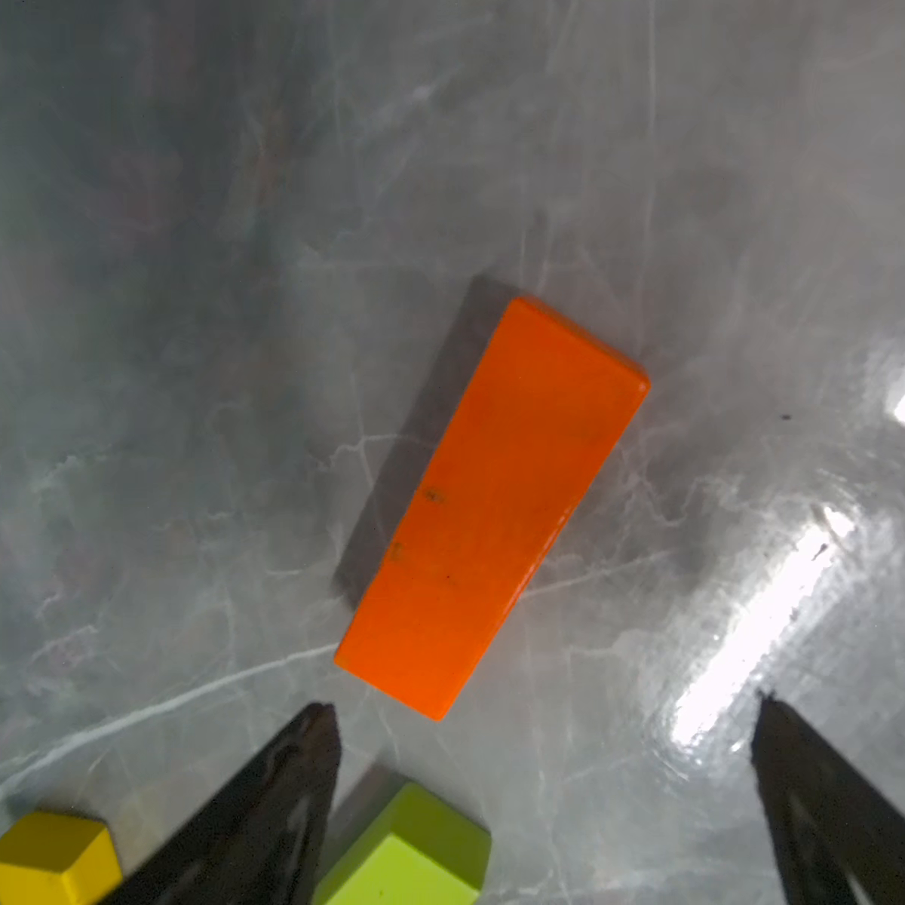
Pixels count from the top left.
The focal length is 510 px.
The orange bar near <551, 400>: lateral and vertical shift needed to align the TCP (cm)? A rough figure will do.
0 centimetres right; 5 centimetres up
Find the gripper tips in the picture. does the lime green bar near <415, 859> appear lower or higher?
lower
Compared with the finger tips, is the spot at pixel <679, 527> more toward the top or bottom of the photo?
top
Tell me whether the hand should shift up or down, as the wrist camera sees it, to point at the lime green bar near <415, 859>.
down
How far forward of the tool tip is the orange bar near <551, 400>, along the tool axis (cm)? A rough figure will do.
3 centimetres
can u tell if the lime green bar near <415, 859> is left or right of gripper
left
